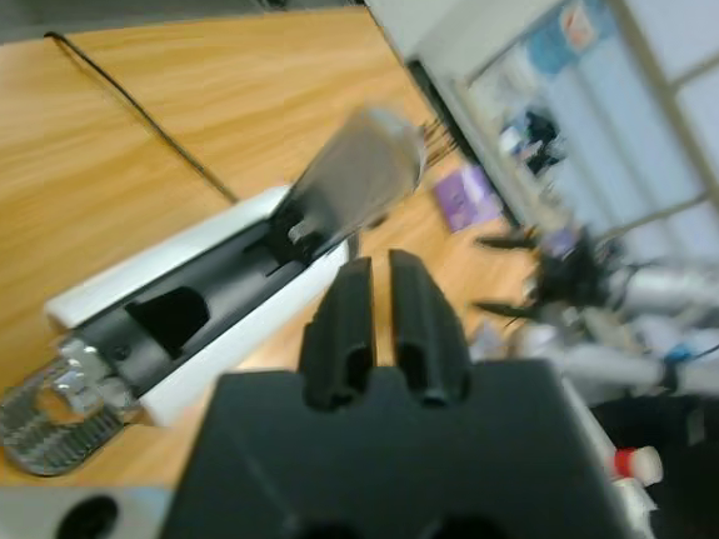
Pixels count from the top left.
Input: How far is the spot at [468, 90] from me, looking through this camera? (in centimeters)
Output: Around 205.8 centimeters
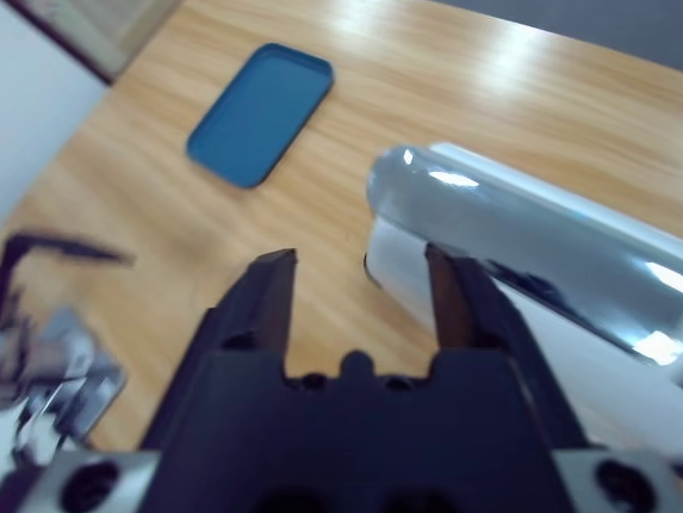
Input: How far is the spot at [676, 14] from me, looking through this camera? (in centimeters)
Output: Around 118.7 centimeters
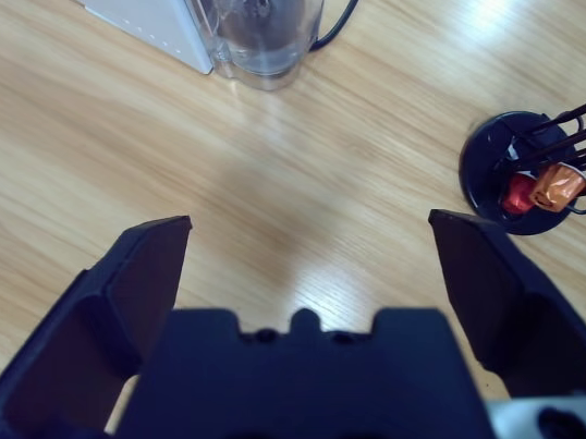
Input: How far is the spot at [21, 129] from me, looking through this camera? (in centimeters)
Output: Around 28.6 centimeters
